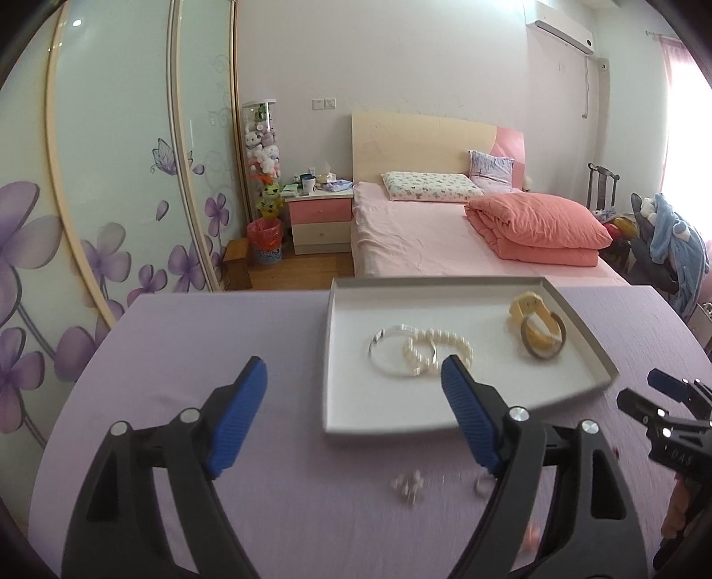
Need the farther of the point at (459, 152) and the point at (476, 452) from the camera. The point at (459, 152)
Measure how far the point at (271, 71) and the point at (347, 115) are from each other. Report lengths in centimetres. 72.0 centimeters
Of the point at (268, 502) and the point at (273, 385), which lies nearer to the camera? The point at (268, 502)
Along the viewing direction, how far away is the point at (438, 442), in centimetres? 20.2 centimeters
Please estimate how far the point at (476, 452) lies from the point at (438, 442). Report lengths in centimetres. 15.8 centimeters
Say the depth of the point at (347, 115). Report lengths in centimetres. 176.4 centimeters
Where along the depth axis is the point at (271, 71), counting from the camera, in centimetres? 150.3 centimeters
